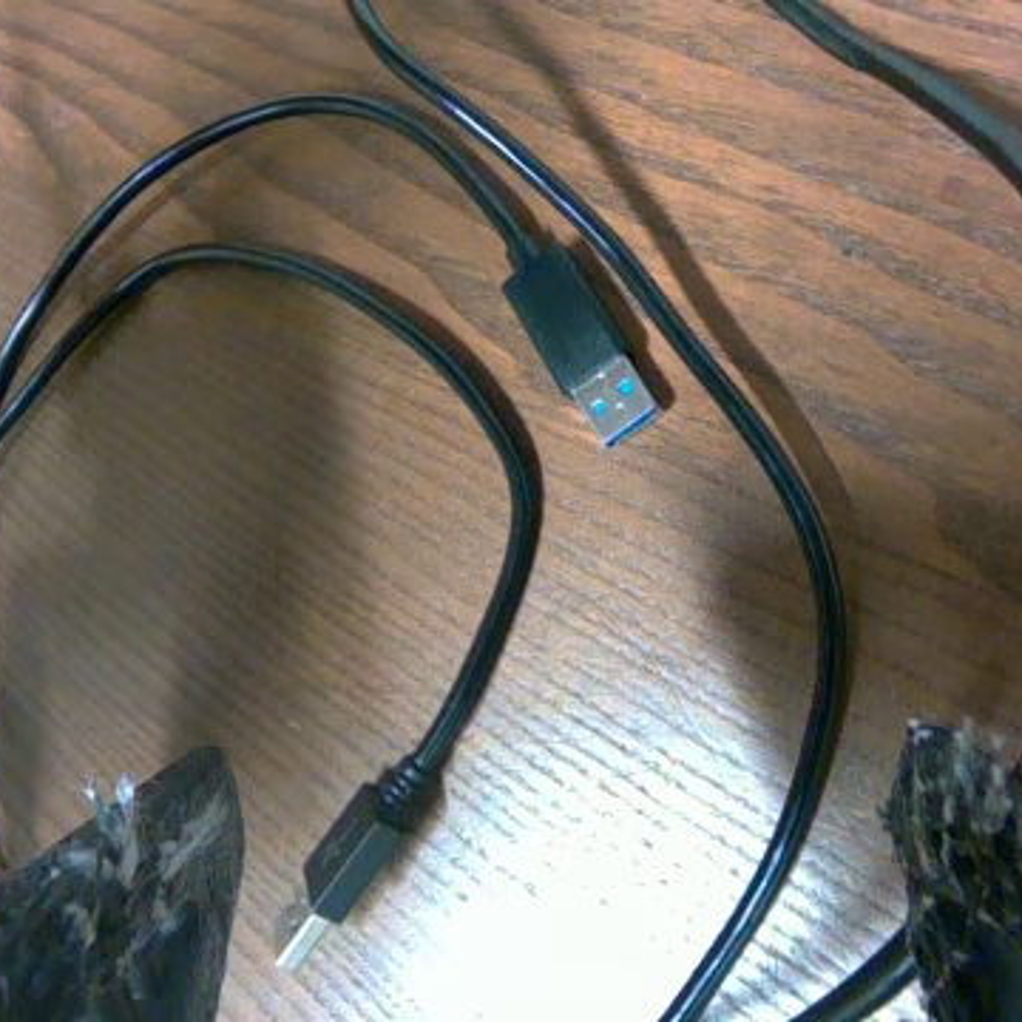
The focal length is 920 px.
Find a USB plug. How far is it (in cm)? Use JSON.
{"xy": [572, 330], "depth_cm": 17.1}
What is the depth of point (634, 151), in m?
0.178
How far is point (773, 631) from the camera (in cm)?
15.3
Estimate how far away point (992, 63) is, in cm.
15.3
